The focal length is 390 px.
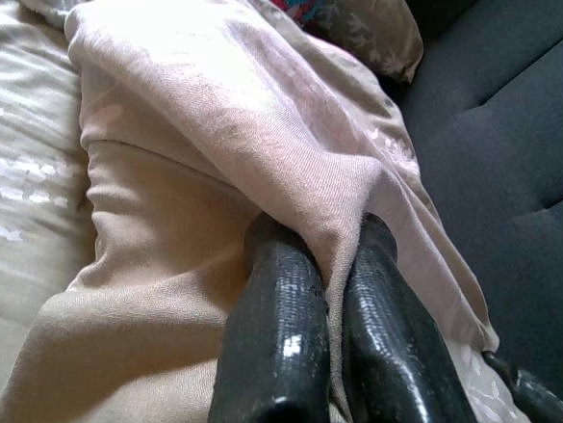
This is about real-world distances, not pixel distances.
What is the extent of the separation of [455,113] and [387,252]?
2.525ft

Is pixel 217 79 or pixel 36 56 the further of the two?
pixel 36 56

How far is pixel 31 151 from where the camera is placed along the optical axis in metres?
0.284

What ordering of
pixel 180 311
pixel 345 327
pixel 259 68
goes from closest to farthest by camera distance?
pixel 345 327, pixel 180 311, pixel 259 68

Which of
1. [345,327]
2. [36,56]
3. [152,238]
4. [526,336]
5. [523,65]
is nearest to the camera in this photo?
[345,327]

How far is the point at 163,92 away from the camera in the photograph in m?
0.117

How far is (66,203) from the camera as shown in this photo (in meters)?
0.279

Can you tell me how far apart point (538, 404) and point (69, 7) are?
51.8cm

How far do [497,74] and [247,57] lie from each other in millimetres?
715

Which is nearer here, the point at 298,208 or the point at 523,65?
the point at 298,208

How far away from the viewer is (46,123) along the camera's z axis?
306mm

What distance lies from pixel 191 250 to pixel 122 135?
0.235ft

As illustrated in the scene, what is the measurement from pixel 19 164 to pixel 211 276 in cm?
23.9

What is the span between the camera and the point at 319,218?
7.0cm

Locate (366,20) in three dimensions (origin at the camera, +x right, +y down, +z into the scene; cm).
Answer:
(17.4, -39.4, 79.0)

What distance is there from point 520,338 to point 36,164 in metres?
0.574

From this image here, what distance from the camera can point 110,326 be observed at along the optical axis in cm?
10.3

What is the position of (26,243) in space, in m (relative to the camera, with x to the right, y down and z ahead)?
(-0.162, 0.020, 0.246)

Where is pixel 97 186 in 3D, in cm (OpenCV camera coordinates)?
(-7.8, -1.1, 16.4)

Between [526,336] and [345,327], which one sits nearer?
[345,327]

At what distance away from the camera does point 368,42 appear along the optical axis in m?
0.827

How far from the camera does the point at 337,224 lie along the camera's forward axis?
6.9cm

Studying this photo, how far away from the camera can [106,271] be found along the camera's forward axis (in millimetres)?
129
